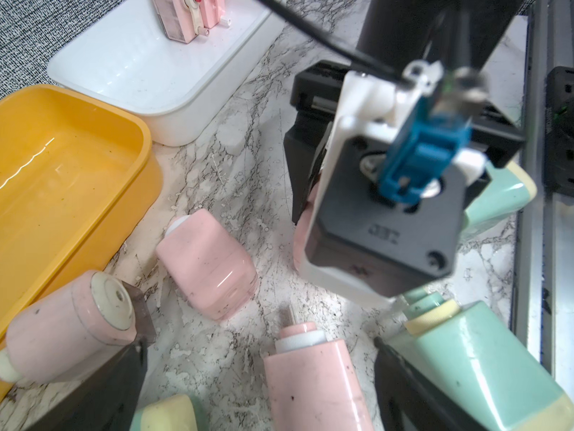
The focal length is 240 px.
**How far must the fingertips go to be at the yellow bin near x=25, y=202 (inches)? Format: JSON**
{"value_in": 14.5}

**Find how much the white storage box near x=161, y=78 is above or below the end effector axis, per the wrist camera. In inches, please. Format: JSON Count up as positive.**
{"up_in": 4.1}

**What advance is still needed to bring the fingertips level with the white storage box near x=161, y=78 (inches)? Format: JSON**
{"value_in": 15.5}

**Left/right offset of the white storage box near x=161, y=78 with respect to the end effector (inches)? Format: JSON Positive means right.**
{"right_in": -5.9}

